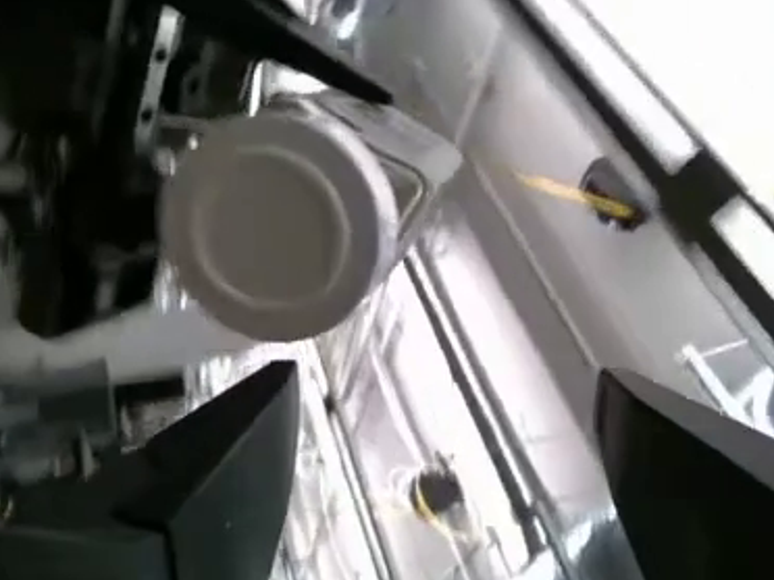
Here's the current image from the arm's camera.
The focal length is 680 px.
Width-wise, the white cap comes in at 1.6 in.
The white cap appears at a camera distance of 5.0 in.
